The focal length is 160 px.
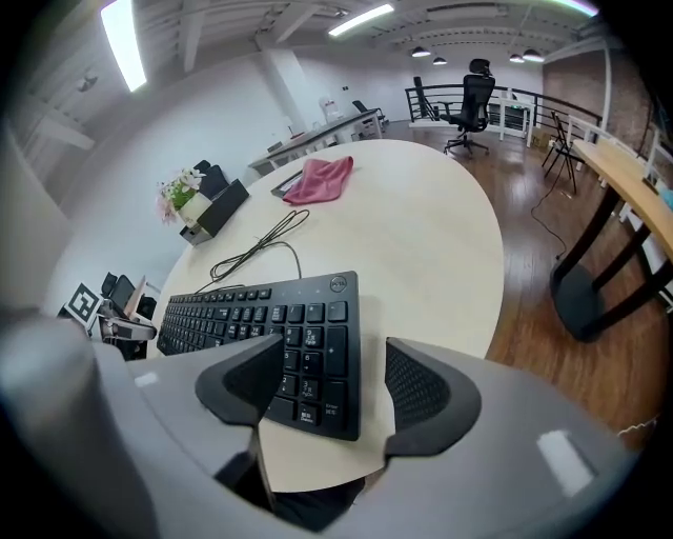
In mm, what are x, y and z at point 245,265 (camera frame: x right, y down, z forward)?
(-163, 2, 259)

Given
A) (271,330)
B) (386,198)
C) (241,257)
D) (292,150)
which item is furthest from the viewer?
(292,150)

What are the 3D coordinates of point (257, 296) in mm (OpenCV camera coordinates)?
(-83, 33, 153)

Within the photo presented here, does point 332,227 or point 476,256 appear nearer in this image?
point 476,256

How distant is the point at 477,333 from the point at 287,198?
37.5 centimetres

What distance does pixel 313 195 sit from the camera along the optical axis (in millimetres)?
310

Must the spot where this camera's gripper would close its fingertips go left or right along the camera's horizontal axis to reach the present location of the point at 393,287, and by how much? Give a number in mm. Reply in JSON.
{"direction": "right", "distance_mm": 60}

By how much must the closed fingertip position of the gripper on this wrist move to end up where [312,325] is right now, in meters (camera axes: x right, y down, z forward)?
(-0.013, -0.004, 0.015)

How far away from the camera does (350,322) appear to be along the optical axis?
0.12 metres

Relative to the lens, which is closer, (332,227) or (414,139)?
(332,227)

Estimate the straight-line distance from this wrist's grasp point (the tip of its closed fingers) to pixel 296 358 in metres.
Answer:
0.03

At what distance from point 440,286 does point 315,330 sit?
113 millimetres

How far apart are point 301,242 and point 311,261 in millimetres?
50

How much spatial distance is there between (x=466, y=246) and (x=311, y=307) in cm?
16.2

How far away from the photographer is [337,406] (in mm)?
81

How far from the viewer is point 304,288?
142mm

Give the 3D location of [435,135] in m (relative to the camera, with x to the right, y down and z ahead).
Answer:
(1.824, -2.391, 2.156)

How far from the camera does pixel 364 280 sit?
0.524 feet

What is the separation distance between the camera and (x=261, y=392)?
2.45 inches

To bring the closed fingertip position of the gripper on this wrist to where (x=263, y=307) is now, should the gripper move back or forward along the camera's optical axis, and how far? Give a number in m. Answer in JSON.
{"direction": "forward", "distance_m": 0.034}

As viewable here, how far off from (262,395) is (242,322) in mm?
99

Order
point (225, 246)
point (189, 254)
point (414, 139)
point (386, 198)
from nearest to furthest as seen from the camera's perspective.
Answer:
1. point (386, 198)
2. point (225, 246)
3. point (189, 254)
4. point (414, 139)

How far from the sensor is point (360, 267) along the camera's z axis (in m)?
0.17

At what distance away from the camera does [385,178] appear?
10.48 inches

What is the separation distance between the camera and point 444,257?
0.14 m

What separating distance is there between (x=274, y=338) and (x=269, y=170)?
3009mm

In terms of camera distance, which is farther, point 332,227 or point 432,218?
point 332,227
